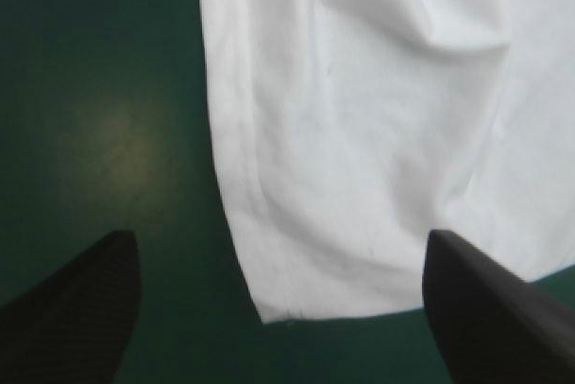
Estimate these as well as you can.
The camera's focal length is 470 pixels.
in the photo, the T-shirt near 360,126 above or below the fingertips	above
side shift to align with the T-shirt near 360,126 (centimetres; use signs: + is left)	-3.7
